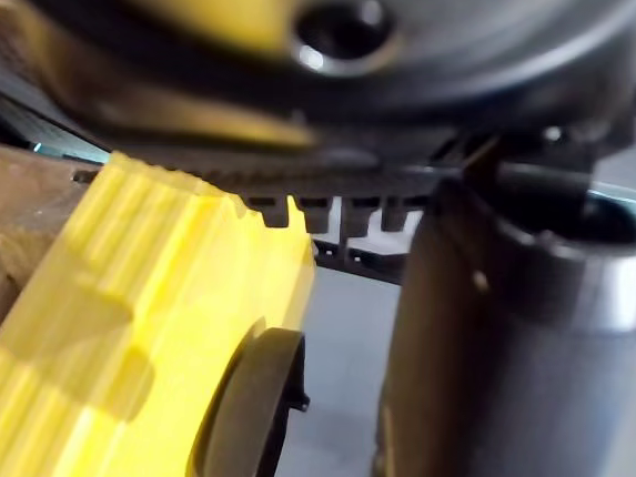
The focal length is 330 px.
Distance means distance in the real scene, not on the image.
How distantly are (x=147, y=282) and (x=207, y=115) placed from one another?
10.9 cm

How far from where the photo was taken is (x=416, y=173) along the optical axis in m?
0.064

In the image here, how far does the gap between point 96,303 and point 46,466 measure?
5.6 cm

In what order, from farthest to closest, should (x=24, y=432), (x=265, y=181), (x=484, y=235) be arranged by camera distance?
(x=24, y=432), (x=265, y=181), (x=484, y=235)

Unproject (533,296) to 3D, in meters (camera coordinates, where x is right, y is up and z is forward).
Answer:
(0.030, -0.008, 0.044)

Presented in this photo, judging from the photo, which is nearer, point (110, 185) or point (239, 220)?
point (110, 185)

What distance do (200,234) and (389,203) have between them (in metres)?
0.113

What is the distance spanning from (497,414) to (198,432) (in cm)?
22.1

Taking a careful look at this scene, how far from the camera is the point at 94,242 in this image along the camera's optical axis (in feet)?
0.468

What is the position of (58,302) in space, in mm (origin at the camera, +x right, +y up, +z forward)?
(-99, -25, 135)

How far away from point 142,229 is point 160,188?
20 mm

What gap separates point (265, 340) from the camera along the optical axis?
0.891 feet

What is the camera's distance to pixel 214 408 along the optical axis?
0.790ft

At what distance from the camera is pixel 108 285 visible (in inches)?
5.38

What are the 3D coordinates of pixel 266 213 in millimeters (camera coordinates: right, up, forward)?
(-16, 8, 110)

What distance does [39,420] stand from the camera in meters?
0.118

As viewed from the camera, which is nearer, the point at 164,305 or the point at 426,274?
the point at 426,274

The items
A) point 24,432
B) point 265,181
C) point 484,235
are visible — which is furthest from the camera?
point 24,432

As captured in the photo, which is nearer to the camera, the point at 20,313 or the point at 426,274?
the point at 426,274

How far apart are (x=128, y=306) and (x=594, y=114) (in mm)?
152

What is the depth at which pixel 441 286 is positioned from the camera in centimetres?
5.6

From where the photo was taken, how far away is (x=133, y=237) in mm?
144

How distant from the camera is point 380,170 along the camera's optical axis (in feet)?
0.208
